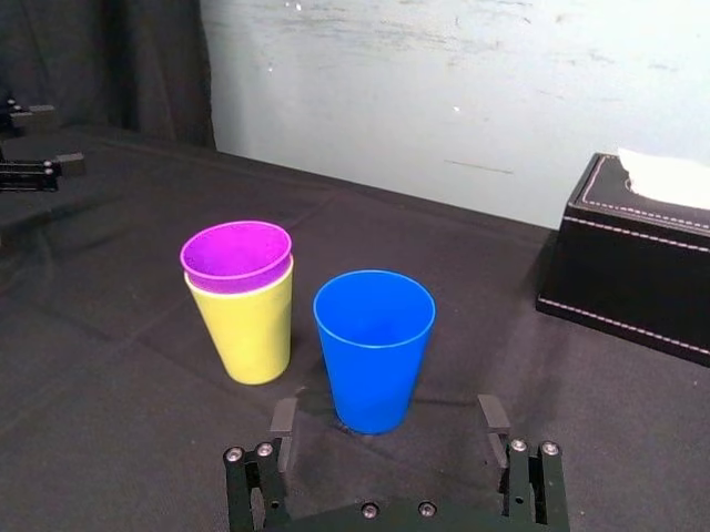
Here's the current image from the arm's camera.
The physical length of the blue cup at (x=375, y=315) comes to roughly 91mm.
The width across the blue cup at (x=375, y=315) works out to 55mm.
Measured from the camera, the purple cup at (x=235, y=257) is 286mm away.
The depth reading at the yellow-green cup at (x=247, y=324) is 251mm.
